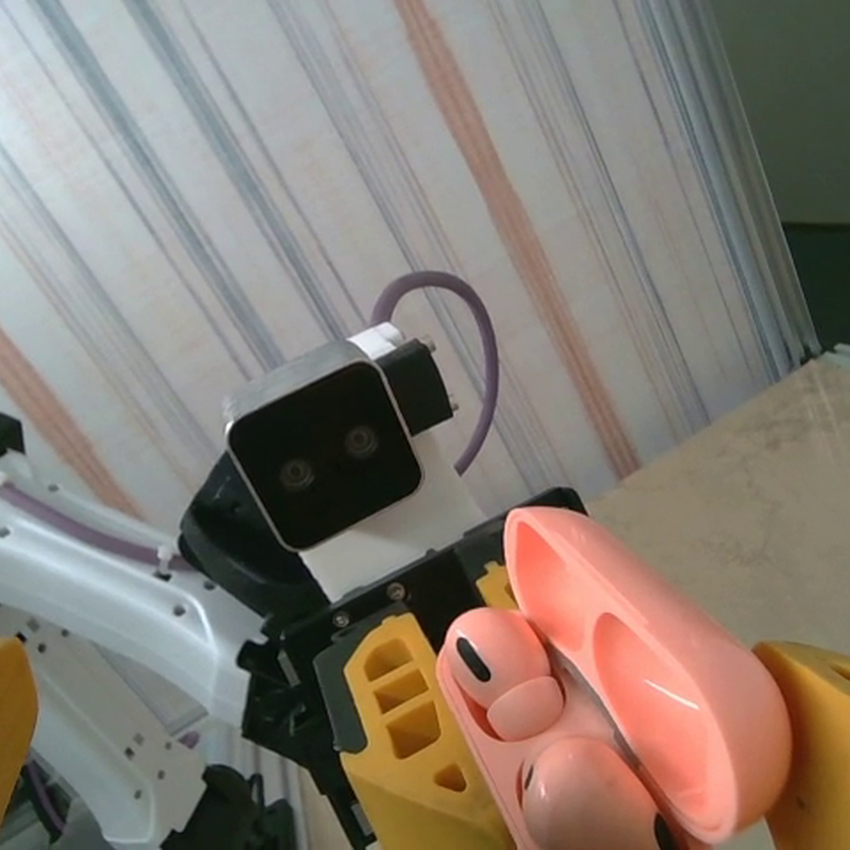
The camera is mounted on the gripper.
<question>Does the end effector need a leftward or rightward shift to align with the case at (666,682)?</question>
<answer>Right</answer>
